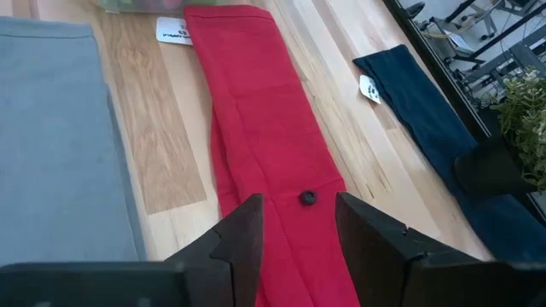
In the image, to point at the small white tag @ (171,31), up or down for the end effector?
Answer: Up.
If I'm looking through this camera, how far away is the red cloth @ (271,159)? Report lengths in centimetres. Write numbers in words.
Answer: Twenty-six centimetres.
How far apart sideways are the gripper tips and the small white tag @ (171,31), and in what direction? Report lengths in centimetres. Write numbers in words.
Answer: Twelve centimetres left.
I need to center on the red cloth @ (271,159). Shift left or right?
Answer: Left.
